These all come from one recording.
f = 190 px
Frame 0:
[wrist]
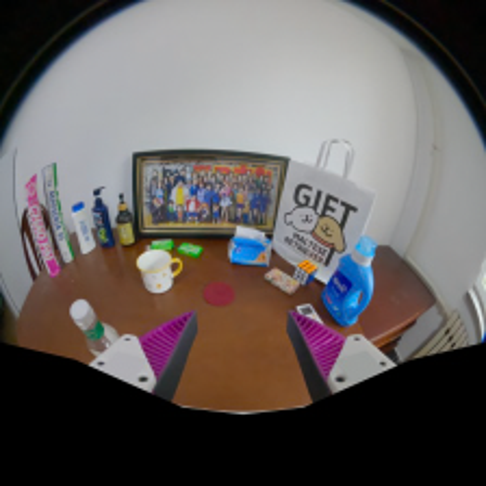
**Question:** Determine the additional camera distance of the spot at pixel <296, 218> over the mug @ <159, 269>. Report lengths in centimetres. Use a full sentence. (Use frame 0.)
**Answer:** The front-to-back separation from the mug @ <159, 269> back to the spot at pixel <296, 218> is 16.9cm.

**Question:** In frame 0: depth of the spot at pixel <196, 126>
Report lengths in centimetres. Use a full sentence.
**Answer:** Looking through the camera, the spot at pixel <196, 126> is about 60.9cm away.

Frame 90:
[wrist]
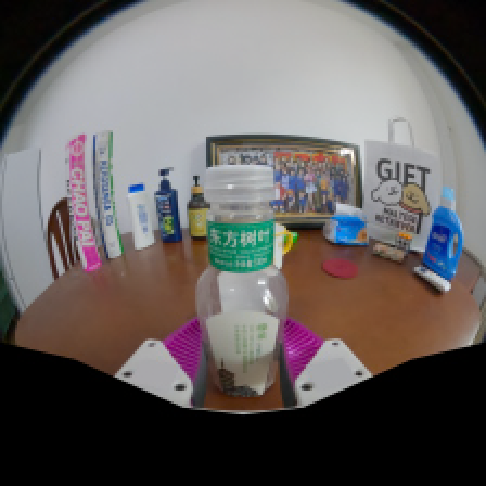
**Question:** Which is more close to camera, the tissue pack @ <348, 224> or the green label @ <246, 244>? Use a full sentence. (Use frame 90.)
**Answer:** Of the green label @ <246, 244> and the tissue pack @ <348, 224>, the one nearer the lens is the green label.

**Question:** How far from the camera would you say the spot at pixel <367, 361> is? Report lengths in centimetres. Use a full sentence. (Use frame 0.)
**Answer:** From the lens, the spot at pixel <367, 361> is about 6.2cm away.

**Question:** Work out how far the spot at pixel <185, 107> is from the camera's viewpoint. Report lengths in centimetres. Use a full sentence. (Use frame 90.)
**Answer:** From the lens, the spot at pixel <185, 107> is about 58.3cm away.

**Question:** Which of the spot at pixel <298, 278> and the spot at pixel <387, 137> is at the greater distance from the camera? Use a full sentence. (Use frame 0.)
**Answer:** Between the spot at pixel <298, 278> and the spot at pixel <387, 137>, the greater distance from the camera belongs to the spot at pixel <387, 137>.

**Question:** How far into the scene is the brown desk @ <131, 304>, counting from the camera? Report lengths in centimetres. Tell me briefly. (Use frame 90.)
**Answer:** From the lens, the brown desk @ <131, 304> is about 28.5cm away.

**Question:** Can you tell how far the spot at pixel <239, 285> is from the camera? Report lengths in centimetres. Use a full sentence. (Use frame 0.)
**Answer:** The camera sees the spot at pixel <239, 285> at a depth of 55.6cm.

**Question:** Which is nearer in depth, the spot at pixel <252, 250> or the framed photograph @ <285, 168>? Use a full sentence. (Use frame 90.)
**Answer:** Of the spot at pixel <252, 250> and the framed photograph @ <285, 168>, the one in front from the camera's view is the spot at pixel <252, 250>.

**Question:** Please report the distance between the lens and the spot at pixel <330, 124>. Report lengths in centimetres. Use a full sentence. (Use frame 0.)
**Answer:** In camera coordinates, the spot at pixel <330, 124> has a depth of 66.9cm.

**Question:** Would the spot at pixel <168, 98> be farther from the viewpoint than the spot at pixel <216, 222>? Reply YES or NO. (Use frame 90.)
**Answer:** YES

